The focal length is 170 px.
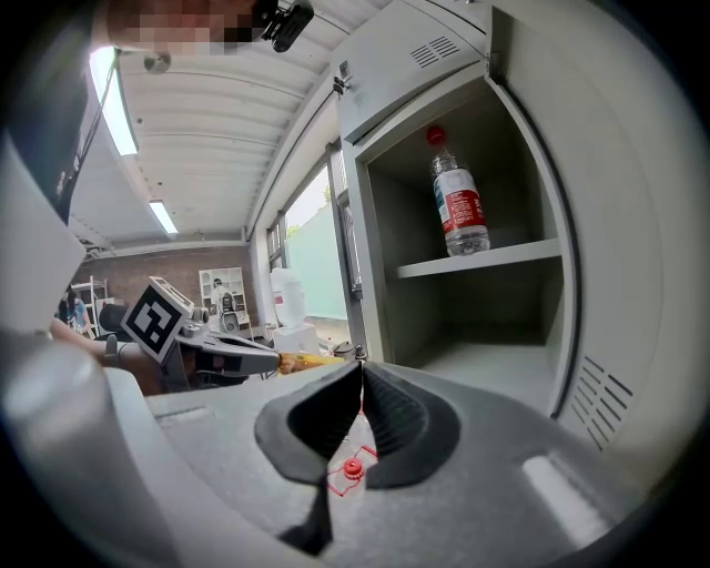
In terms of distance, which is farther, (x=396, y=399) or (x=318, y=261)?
(x=318, y=261)

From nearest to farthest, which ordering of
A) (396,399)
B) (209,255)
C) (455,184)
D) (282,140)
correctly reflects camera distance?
(396,399) < (455,184) < (282,140) < (209,255)

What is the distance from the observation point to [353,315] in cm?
140.6

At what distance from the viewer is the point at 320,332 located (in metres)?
2.04

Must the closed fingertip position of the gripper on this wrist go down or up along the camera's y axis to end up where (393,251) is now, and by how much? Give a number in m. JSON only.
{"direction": "up", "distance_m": 0.106}

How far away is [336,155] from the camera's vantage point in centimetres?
145.6

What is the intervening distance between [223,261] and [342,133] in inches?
162.80

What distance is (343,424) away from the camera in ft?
0.26

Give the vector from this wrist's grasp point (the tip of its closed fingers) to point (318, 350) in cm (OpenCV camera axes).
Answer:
(-31.9, 53.7, 121.5)

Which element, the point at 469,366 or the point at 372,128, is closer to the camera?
the point at 372,128

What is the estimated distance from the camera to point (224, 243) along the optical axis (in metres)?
3.14

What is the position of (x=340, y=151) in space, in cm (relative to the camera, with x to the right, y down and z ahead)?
(-18.4, -131.1, 147.0)

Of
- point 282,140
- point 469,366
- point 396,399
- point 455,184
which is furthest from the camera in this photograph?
point 282,140

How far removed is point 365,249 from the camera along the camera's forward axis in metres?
0.28

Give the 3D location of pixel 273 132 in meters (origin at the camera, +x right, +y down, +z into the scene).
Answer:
(-0.946, -1.647, 1.402)

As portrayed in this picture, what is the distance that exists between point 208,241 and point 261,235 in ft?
4.06

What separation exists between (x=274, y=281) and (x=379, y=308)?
1.23 m

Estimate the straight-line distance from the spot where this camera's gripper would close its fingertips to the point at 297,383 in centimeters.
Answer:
4.3

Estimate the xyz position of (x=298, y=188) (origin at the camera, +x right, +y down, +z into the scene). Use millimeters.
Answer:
(-840, -1303, 2147)

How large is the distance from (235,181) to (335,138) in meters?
1.72

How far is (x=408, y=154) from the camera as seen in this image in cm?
28.3

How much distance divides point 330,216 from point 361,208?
5.012ft

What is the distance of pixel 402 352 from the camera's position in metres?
0.32

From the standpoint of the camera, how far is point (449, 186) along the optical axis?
0.679ft

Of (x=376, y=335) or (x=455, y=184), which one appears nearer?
(x=455, y=184)

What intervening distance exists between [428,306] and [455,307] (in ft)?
0.73

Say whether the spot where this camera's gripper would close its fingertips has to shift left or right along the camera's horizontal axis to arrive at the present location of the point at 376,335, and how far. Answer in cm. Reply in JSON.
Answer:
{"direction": "right", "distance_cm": 3.9}
